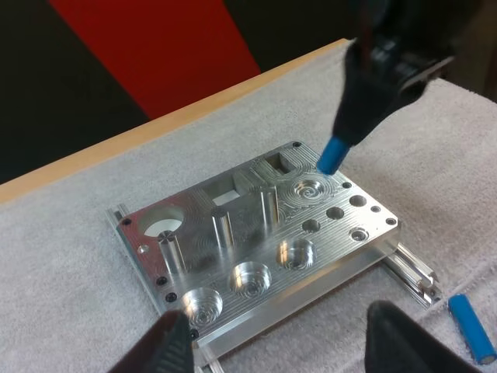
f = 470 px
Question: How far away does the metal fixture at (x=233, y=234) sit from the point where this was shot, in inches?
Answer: Roughly 18.9 in from the viewpoint.

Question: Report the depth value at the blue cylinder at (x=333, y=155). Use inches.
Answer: That's 12.7 in.

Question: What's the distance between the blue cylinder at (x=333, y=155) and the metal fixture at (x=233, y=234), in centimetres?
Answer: Around 18.6 cm.

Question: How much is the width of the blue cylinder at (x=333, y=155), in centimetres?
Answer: I'd say 1.4 cm.

